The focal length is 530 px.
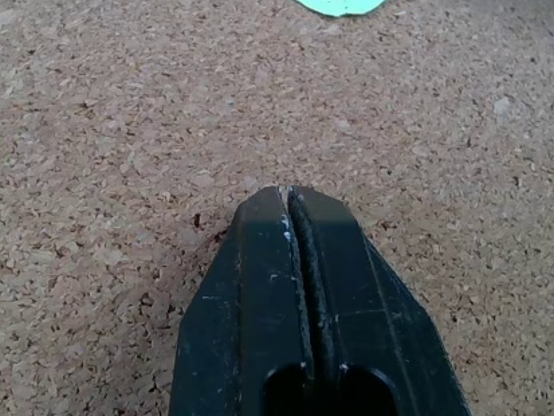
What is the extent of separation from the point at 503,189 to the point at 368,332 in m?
0.08

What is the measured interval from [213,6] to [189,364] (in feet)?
0.35

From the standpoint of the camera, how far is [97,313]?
0.09 m

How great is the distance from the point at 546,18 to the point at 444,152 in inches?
3.23

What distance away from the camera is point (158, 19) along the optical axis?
13.5 cm

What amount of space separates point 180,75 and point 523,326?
9.2 cm

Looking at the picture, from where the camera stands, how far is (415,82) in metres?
0.14

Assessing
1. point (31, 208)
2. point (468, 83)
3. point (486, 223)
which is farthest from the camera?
point (468, 83)

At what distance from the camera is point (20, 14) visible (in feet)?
0.41

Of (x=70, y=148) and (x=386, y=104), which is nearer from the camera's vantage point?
(x=70, y=148)

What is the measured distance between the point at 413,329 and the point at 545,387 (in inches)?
2.06

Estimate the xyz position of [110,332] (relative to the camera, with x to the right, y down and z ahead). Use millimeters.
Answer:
(-28, 21, 90)

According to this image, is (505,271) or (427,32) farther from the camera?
(427,32)

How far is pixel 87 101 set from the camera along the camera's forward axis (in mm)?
115

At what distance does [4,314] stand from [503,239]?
10.1 centimetres

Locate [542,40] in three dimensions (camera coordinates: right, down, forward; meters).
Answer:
(0.082, -0.052, 0.167)

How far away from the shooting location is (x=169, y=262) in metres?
0.10

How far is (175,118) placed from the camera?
0.12 metres

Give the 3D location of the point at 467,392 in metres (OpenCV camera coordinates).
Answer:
(0.034, 0.033, 0.100)

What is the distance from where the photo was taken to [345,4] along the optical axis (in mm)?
154

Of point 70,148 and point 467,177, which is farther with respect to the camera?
point 467,177

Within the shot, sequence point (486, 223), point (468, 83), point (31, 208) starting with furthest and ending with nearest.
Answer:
1. point (468, 83)
2. point (486, 223)
3. point (31, 208)

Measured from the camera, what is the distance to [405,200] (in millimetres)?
120
